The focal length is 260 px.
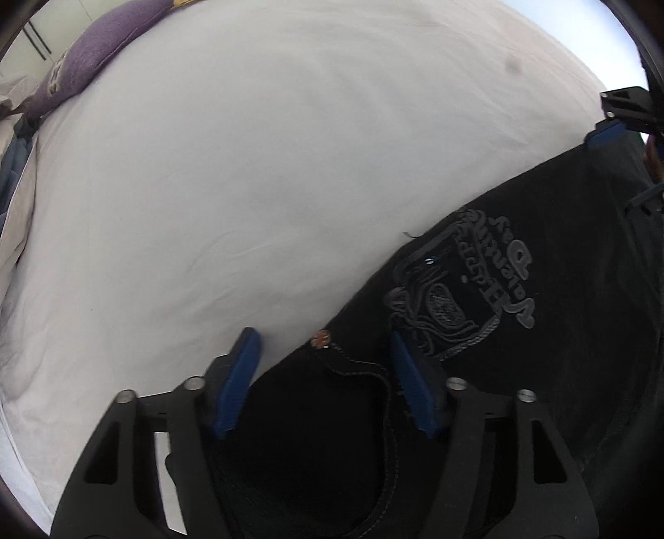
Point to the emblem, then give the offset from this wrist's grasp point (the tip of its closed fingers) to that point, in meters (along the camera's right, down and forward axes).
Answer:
(465, 282), offset (0.074, -0.029, -0.005)

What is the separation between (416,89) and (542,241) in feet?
0.548

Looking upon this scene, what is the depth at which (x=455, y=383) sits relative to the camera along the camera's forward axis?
0.237ft

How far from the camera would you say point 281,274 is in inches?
5.77

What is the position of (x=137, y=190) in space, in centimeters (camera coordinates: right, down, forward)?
(-16.8, -7.2, 17.0)

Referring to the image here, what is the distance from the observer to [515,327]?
0.372ft

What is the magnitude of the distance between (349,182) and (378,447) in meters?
0.155

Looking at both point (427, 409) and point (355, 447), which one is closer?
point (427, 409)

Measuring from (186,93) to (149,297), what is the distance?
8.77 inches

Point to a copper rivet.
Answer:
(321, 338)

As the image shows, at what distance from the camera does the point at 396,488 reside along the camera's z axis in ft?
0.306

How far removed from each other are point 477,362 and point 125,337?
0.231 m

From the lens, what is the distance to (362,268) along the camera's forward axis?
0.145 m

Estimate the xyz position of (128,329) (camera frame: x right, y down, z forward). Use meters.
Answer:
(-0.148, 0.042, 0.143)

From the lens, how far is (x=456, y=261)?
0.130m

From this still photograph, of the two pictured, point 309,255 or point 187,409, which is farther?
point 309,255

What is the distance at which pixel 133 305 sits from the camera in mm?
146

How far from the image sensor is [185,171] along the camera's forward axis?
16.9 cm
